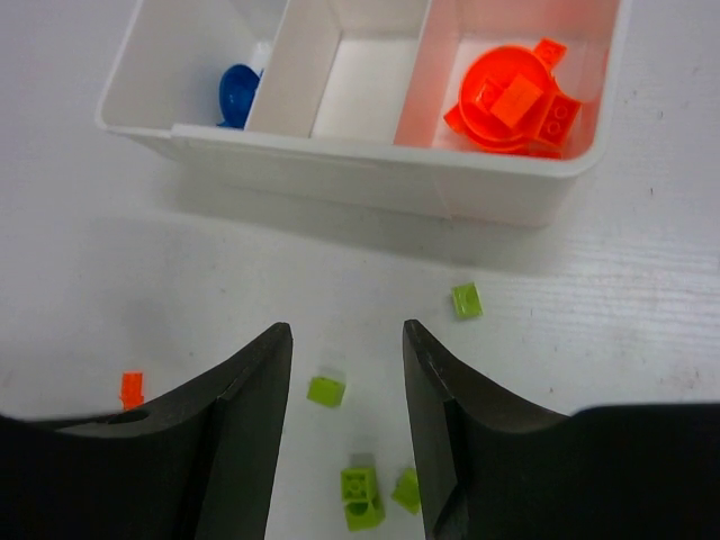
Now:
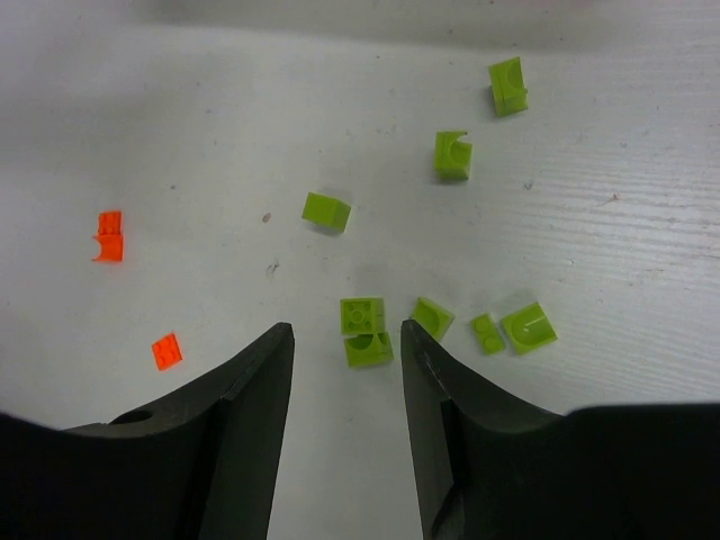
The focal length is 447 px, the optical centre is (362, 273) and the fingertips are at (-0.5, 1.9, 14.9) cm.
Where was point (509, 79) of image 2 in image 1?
[467, 297]
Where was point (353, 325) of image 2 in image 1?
[351, 494]
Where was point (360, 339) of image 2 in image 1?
[357, 506]
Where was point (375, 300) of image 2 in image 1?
[369, 472]
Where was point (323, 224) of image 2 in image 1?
[325, 403]
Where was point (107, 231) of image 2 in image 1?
[129, 391]
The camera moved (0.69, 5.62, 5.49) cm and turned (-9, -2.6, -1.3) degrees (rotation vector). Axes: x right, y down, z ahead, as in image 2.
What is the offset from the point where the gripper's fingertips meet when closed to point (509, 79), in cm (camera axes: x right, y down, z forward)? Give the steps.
Match in image 1: (467, 297)
Lens distortion: small
Corrected for the turn = (467, 297) rotated by (9, 2.6, 1.3) degrees = (489, 229)
Shift in y = 229 - 79 = 150 px
Pixels from centre = 229 - 273 = -44 px
Depth = (focal length × move down - pixels from centre × move ahead) / shift = (447 × 5.62 - (-44) × 5.49) / 150 = (2512.14 - (-241.56)) / 150 = 2753.7 / 150 = 18.4 cm
Right of the camera = (x - centre x) × depth / focal length = (509 - 362) × 18.4 / 447 = 6.1 cm
Down from the camera = (y - centre y) × depth / focal length = (79 - 273) × 18.4 / 447 = -8.0 cm
From the fingertips = (right, down, depth) - fingertips = (6.1, -8.0, 18.4) - (-0.5, 1.9, 14.9) = (6.6, -9.9, 3.5) cm
Between the fingers? no
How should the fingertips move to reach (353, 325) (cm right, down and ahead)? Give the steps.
Match in image 1: (351, 494)
Lens distortion: small
Corrected for the turn = (351, 494) rotated by (9, 2.6, 1.3) degrees = (367, 412)
Shift in y = 412 - 325 = 87 px
Pixels from centre = 412 - 273 = 139 px
Depth = (focal length × move down - pixels from centre × move ahead) / shift = (447 × 5.62 - 139 × 5.49) / 87 = (2512.14 - 763.11) / 87 = 1749.03 / 87 = 20.1 cm
Right of the camera = (x - centre x) × depth / focal length = (353 - 362) × 20.1 / 447 = -0.4 cm
Down from the camera = (y - centre y) × depth / focal length = (325 - 273) × 20.1 / 447 = 2.3 cm
From the fingertips = (right, down, depth) - fingertips = (-0.4, 2.3, 20.1) - (-0.5, 1.9, 14.9) = (0.1, 0.4, 5.2) cm
Between the fingers? no
